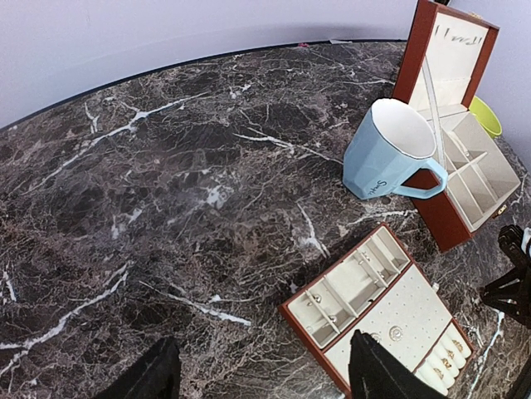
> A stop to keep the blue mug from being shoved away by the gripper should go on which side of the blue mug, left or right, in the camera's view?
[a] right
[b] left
[a]
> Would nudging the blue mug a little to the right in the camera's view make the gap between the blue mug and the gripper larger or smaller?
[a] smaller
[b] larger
[b]
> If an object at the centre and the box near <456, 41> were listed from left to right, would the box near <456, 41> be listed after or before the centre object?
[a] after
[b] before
[a]
